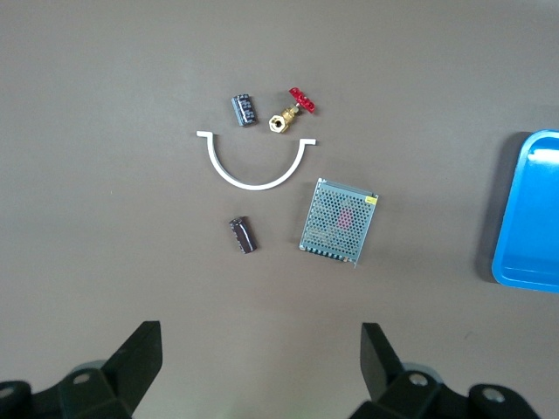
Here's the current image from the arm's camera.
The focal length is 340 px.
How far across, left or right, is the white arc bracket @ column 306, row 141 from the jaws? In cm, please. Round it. Right: 5 cm
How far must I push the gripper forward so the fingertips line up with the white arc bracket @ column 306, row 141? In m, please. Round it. 0.41 m
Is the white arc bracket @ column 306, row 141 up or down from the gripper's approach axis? Up
